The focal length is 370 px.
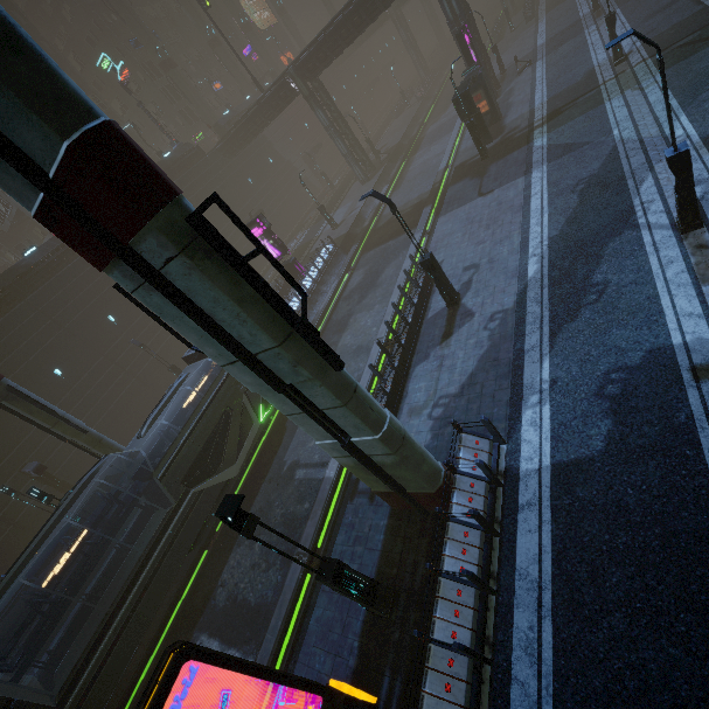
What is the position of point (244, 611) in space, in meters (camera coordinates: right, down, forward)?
(-3.87, 9.08, 13.04)

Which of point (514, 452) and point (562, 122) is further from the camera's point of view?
point (562, 122)

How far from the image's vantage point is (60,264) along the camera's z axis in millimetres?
29215

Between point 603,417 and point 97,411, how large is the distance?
105 feet

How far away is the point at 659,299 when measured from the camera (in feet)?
33.0

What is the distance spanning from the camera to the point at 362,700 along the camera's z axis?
7.34 m

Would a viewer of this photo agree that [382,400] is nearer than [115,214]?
No

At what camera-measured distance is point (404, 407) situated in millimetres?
13386

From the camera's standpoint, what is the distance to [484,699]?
6.75 meters

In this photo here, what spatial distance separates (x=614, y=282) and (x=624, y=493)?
675 cm

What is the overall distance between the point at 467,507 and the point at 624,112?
2006cm

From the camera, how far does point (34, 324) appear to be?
2669cm

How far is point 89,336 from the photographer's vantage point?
29236mm

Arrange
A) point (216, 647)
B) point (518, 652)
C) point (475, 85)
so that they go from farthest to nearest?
1. point (475, 85)
2. point (216, 647)
3. point (518, 652)

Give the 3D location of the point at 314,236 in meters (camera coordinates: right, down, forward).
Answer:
(-4.07, -12.11, 38.77)

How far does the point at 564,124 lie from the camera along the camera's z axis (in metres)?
20.7

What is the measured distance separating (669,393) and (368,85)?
80637 millimetres

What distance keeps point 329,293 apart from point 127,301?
18331 millimetres

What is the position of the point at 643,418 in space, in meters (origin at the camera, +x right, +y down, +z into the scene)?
(6.50, 1.45, 8.33)

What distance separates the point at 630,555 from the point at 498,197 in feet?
58.0

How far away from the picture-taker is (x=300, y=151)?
176 feet

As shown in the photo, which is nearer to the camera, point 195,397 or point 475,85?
point 195,397

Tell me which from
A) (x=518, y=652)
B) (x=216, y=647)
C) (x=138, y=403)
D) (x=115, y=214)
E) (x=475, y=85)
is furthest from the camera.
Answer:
(x=138, y=403)
